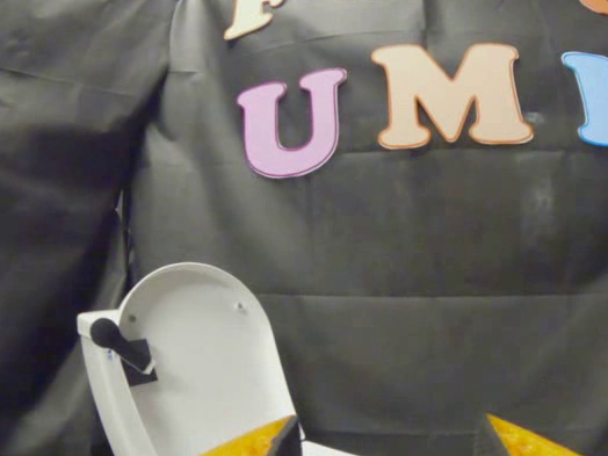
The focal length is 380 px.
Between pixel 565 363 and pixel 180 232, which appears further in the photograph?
pixel 180 232

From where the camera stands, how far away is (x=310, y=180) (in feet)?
2.996

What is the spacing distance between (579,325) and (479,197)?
1.385 feet

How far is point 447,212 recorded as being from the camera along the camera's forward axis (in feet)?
2.603

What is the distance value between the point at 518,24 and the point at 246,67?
2.436ft

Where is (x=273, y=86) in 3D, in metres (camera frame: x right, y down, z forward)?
(-0.101, -0.432, 0.955)

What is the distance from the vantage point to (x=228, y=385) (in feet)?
2.165

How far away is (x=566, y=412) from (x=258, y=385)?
0.744 metres

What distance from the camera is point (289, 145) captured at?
3.052 ft

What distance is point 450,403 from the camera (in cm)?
76.3

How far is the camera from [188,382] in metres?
0.601

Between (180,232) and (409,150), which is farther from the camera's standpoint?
(180,232)

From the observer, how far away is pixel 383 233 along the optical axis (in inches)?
33.41

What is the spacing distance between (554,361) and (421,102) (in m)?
0.766

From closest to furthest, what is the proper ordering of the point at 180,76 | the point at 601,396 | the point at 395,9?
the point at 601,396
the point at 395,9
the point at 180,76

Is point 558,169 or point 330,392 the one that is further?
point 330,392

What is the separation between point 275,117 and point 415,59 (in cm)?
38.2

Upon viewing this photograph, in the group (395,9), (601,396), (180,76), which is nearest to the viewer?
(601,396)

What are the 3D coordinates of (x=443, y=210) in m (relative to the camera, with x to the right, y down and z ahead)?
(0.303, -0.049, 0.796)

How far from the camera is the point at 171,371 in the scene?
0.582 meters

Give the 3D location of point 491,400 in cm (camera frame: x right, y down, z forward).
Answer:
(42.8, 46.8, 72.9)

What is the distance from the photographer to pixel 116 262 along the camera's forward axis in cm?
96.8

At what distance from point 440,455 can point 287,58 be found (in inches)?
50.02
